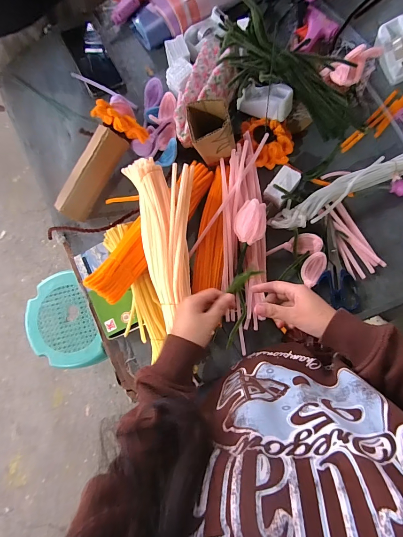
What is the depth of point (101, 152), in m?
0.530
